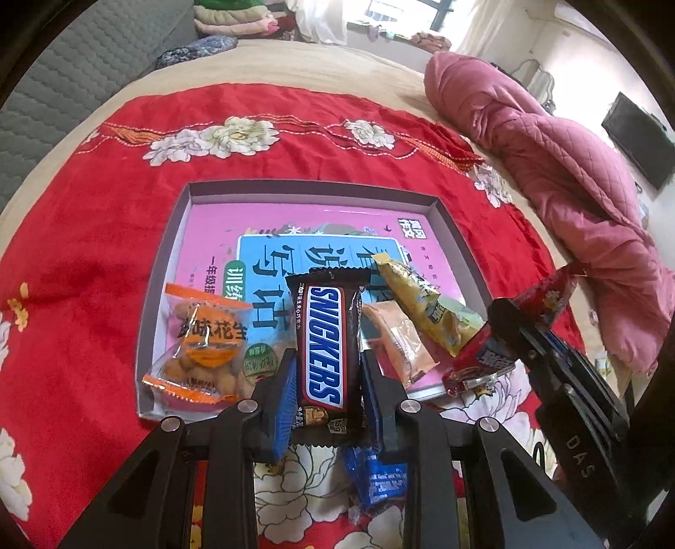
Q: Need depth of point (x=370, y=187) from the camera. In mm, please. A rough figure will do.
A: approximately 279 mm
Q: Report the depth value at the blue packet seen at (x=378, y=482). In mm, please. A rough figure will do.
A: approximately 122 mm
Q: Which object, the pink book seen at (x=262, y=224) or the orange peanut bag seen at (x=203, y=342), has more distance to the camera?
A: the pink book
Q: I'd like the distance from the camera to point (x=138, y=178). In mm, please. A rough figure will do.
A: approximately 244 mm
